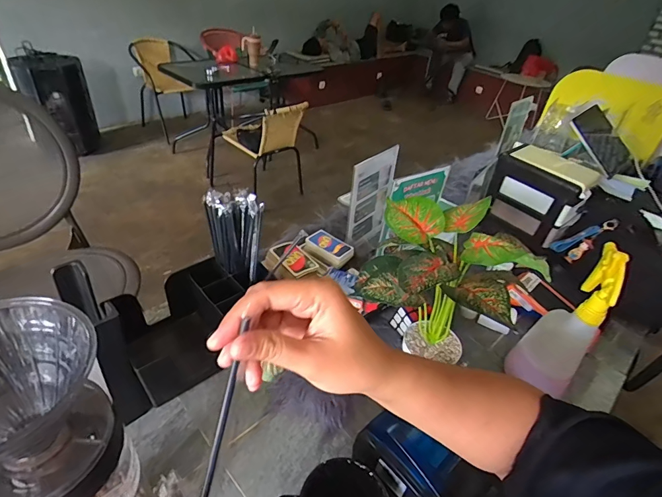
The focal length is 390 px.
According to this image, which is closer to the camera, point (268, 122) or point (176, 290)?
point (176, 290)

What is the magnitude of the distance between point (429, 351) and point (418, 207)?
0.22m

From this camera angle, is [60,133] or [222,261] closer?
[222,261]

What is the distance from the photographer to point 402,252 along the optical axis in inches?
23.82

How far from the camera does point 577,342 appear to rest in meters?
0.55

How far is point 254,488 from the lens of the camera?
0.48 m

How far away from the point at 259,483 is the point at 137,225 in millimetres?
2240

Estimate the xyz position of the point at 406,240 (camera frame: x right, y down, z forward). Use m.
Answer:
(0.099, -0.010, 0.512)

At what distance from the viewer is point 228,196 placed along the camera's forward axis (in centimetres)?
58.9

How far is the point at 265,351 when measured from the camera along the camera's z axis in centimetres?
23.0

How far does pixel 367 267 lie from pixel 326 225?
316mm

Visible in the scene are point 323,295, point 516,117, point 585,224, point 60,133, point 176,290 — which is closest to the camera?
point 323,295

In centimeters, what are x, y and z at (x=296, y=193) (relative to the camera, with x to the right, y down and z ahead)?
(-24.5, -39.3, 281.4)

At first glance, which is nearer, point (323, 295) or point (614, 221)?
point (323, 295)

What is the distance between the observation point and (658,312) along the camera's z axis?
0.81m

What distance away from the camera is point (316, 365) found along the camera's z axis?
23.8 cm

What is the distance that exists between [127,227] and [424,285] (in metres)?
2.34

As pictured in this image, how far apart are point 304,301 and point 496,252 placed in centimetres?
29.2

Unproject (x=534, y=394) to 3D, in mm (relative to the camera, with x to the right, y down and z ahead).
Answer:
(184, 132, 353)

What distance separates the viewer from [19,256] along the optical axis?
6.302 feet

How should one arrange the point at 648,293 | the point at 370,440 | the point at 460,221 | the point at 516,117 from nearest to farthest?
1. the point at 370,440
2. the point at 460,221
3. the point at 648,293
4. the point at 516,117

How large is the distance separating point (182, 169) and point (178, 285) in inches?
87.78

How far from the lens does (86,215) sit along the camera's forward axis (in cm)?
230.8
